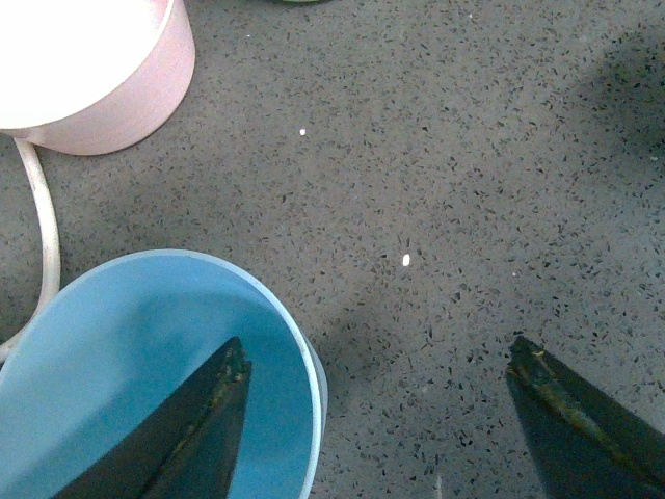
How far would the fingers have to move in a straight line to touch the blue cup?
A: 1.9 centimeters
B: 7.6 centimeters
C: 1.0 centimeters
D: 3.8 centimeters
B: 7.6 centimeters
